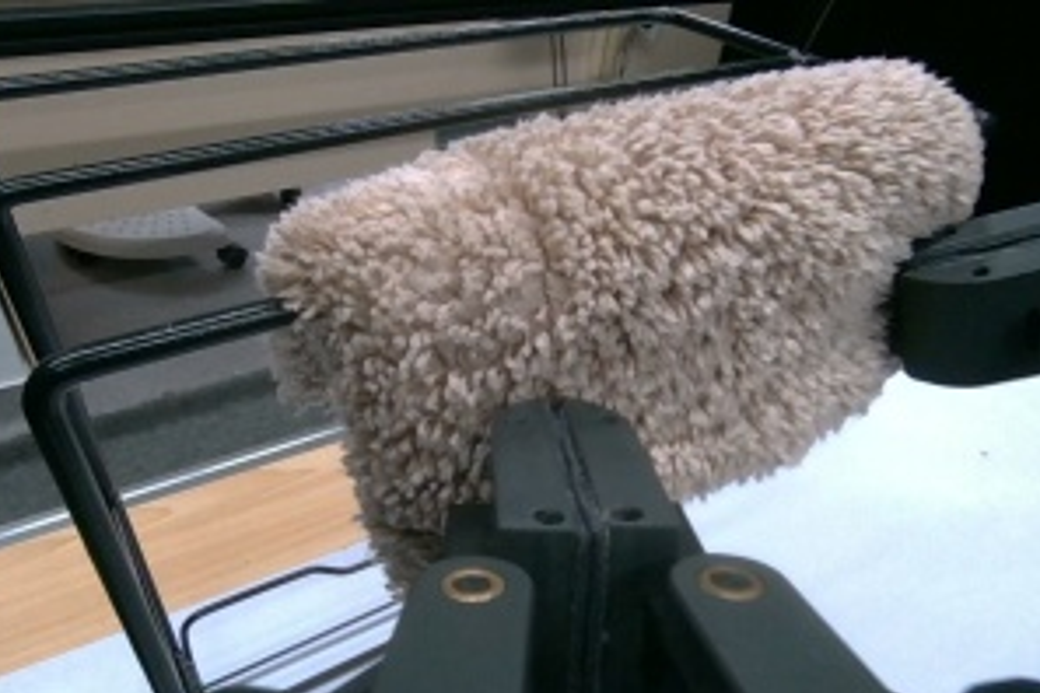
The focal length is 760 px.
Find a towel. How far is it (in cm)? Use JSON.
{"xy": [628, 257], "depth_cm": 12.6}
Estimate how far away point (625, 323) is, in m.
0.115
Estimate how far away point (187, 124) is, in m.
1.220
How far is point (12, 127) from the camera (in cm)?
109.6
